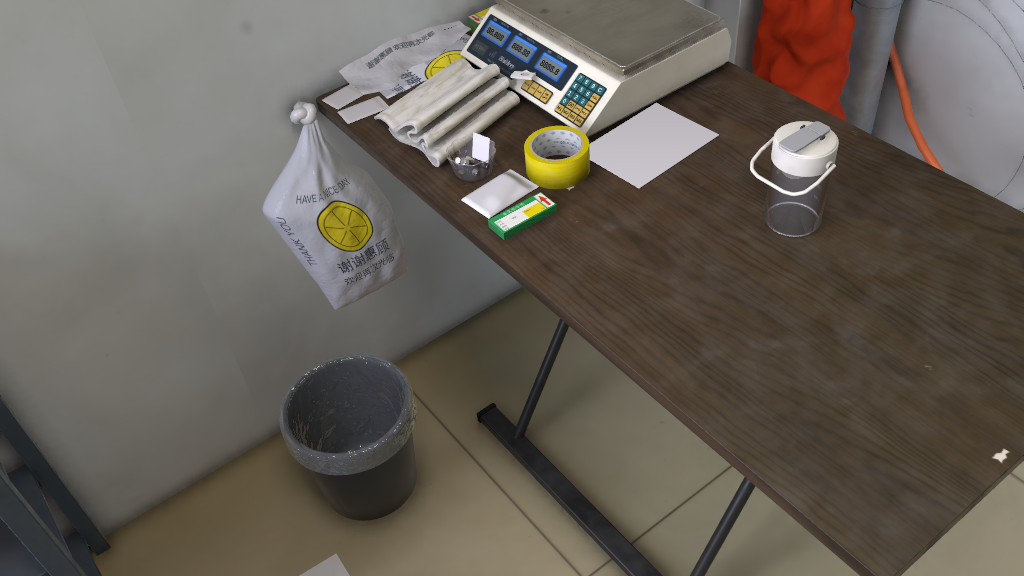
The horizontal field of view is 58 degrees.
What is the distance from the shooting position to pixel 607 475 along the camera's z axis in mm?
1929

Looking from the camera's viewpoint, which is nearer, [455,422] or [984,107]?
[455,422]

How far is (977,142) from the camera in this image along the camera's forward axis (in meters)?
2.300

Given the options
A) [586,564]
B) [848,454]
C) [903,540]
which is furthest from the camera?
[586,564]

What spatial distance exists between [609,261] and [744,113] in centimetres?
41.1

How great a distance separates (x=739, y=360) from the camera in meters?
1.152

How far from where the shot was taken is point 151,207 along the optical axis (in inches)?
62.26

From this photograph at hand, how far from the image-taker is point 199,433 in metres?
1.930

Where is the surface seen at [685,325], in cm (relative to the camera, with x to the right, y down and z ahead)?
(22.3, 4.8, 120.0)

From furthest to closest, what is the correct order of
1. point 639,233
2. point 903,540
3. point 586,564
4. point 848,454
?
point 586,564 → point 639,233 → point 848,454 → point 903,540

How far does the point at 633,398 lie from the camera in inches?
81.31

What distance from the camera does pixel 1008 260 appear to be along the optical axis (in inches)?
48.70

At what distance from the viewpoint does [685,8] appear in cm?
157.8

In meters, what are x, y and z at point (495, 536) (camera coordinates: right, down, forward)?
(-0.033, 0.493, 1.849)

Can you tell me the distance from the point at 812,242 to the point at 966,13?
4.000ft

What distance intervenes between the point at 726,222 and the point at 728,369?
27.5cm

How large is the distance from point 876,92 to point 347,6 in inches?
56.25

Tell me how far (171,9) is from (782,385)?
1.046 meters

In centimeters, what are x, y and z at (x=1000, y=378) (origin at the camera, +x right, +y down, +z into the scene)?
(57.7, 10.7, 110.2)

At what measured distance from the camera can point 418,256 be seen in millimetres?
2050

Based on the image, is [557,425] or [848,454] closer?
[848,454]

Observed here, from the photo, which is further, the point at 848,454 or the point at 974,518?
the point at 974,518

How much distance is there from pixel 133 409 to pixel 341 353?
45.3 centimetres
